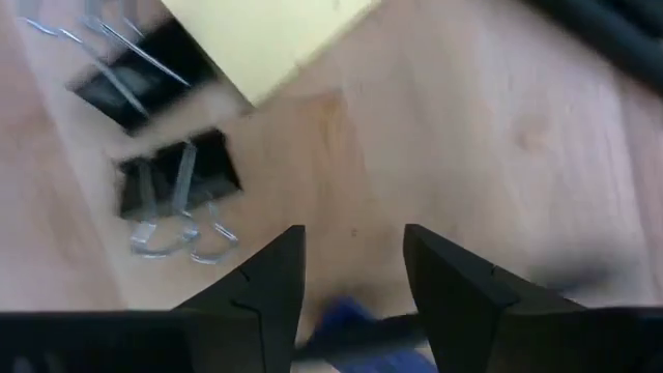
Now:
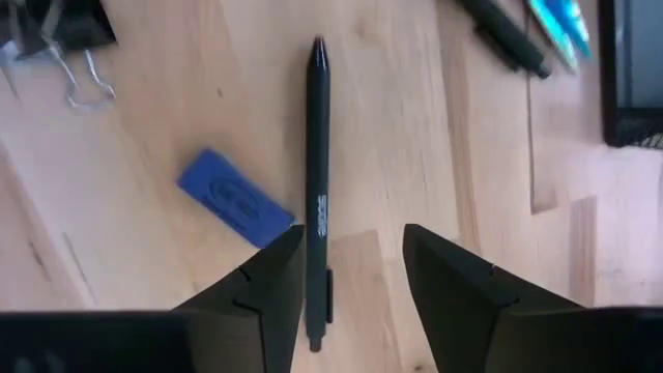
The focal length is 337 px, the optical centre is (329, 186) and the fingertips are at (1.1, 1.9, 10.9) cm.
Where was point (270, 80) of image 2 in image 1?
[412, 209]
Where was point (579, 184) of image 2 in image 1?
out of view
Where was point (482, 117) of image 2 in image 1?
out of view
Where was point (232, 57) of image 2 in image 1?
[367, 189]
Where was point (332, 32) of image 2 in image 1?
[485, 145]
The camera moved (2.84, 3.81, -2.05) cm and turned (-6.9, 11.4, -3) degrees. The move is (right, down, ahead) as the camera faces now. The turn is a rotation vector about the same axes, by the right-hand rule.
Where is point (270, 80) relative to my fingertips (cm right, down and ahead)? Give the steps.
In image 1: (412, 209)
Lens distortion: small
With the camera's turn undone = (412, 209) rotated by (6.9, -11.4, 3) degrees = (343, 171)
Shift in y = 171 − 80 = 91 px
Pixels from centre = 171 − 186 = -15 px
Depth = (focal length × move down − pixels from centre × move ahead) / shift = (337 × 3.81 − (-15) × (-2.05)) / 91 = (1283.97 − 30.75) / 91 = 1253.22 / 91 = 13.8 cm
Right of the camera = (x − centre x) × depth / focal length = (270 − 329) × 13.8 / 337 = -2.4 cm
Down from the camera = (y − centre y) × depth / focal length = (80 − 186) × 13.8 / 337 = -4.3 cm
From the fingertips = (right, down, depth) − fingertips = (-2.4, -4.3, 13.8) − (1.1, 1.9, 10.9) = (-3.5, -6.2, 2.9) cm
Between the fingers? no
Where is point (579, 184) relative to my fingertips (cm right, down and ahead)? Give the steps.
In image 1: out of view, so can't triangulate
Depth by eye ≈ 18.6 cm
Right of the camera ≈ 14.0 cm
Down from the camera ≈ -0.1 cm
From the fingertips = (right, down, depth) − fingertips = (14.0, -0.1, 18.6) − (1.1, 1.9, 10.9) = (12.9, -2.0, 7.7) cm
Between the fingers? no
